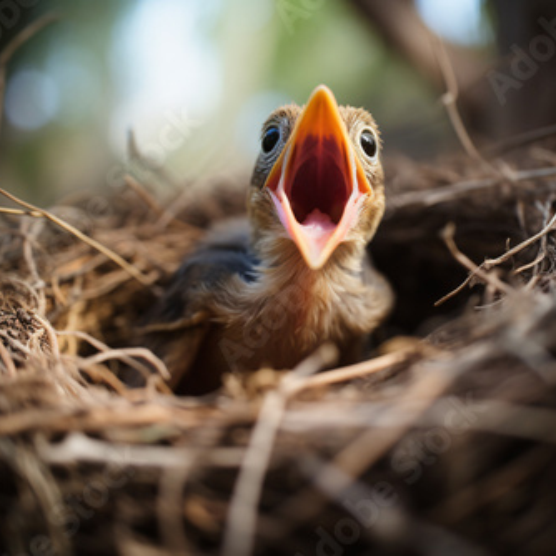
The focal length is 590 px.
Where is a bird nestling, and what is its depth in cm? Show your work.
Location: (285, 255)
Edges: (198, 392), (368, 115)
Apparent span = √((368 - 198)² + (392 - 115)²) = 325 px
Actual span ≈ 6.6 cm
Depth = focal length · actual span / apparent span = 590 · 6.6 / 325 = 12.0 cm
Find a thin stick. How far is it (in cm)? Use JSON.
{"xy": [526, 175], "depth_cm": 12.4}
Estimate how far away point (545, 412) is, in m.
0.064
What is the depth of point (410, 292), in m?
0.165
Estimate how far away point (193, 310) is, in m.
0.118
